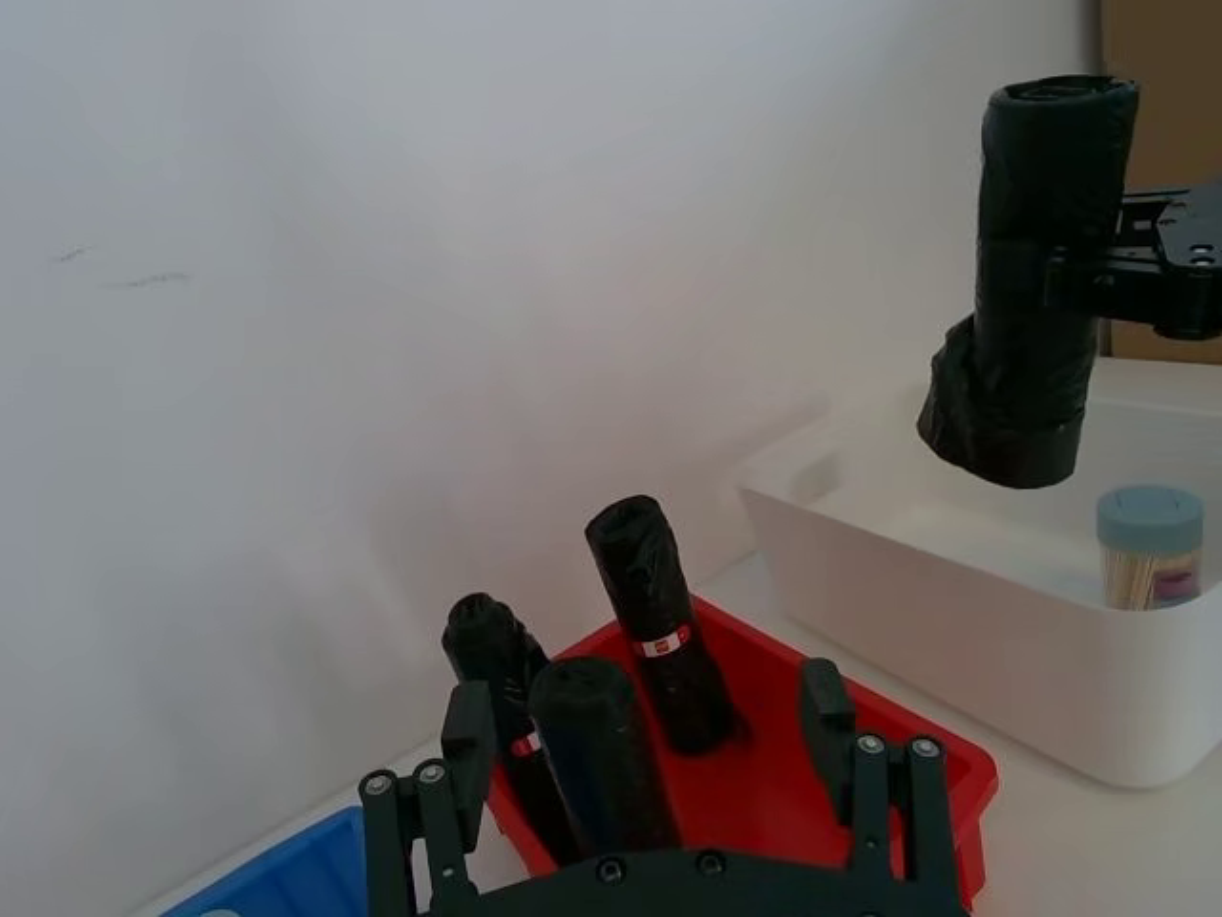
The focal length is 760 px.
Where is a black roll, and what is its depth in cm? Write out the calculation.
Position in the image: (631, 535)
Opposite edges: (628, 638), (694, 613)
Size in pixels = sqrt((694 - 628)^2 + (638 - 613)^2) = 71 px
Real size: about 3.9 cm
Depth = focal length * real size / size in pixels = 760 * 3.9 / 71 = 41.7 cm
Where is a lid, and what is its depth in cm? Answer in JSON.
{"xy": [1142, 520], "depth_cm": 40.7}
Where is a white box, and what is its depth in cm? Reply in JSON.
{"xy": [957, 581], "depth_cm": 37.2}
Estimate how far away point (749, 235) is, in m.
0.60
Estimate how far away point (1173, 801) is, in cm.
34.7
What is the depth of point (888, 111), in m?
0.64
